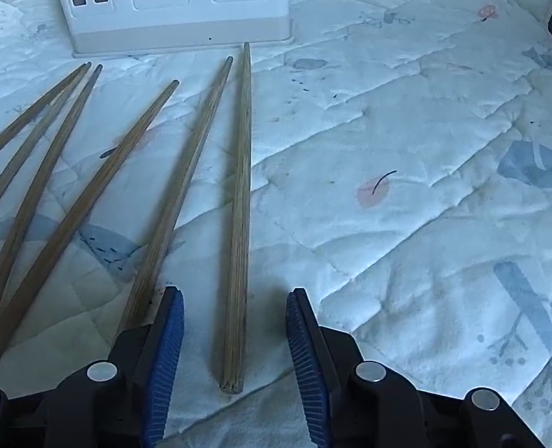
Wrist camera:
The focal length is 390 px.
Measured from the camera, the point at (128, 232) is 15 cm away.
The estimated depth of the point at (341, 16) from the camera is 32 cm.
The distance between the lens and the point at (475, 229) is 15 cm.
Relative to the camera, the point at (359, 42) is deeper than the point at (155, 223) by 12 cm.
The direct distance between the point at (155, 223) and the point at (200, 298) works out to 4 cm.
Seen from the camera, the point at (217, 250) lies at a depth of 15 cm.
